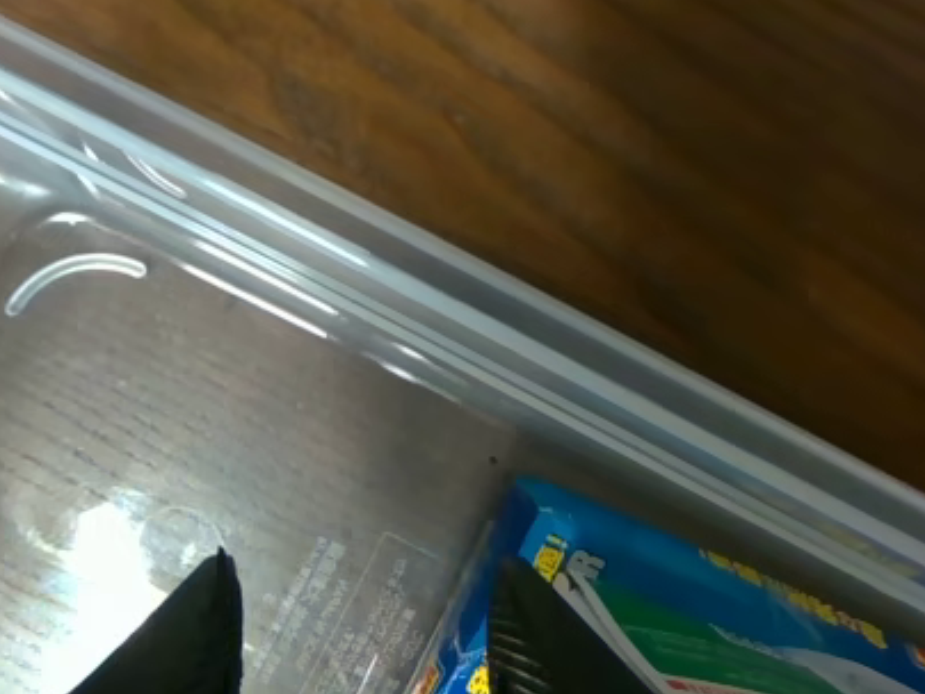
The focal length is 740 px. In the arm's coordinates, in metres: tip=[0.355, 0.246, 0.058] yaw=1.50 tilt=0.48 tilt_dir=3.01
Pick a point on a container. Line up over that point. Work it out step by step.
Container: pixel (53, 350)
Going straight down, the gripper lands at: (354, 519)
Error right in the image ≈ -0.065 m
Error up in the image ≈ 0.037 m
Image right, in the arm's axes = (cos(yaw), sin(yaw)) = (cos(1.50), sin(1.50)) = (0.071, 0.997)
Image up, in the arm's axes = (-sin(yaw), cos(yaw)) = (-0.997, 0.071)
Move = error right × image right + error up × image up = -0.065 × (0.071, 0.997) + 0.037 × (-0.997, 0.071) = (-0.042, -0.062) m
Target = tip + move = (0.355, 0.246) + (-0.042, -0.062) = (0.313, 0.184) m
Distance to move = √((-0.042)² + (-0.062)²) = 0.075 m
Lined up before moving (within 0.02 m)? 0.075 ≥ 0.02, so no
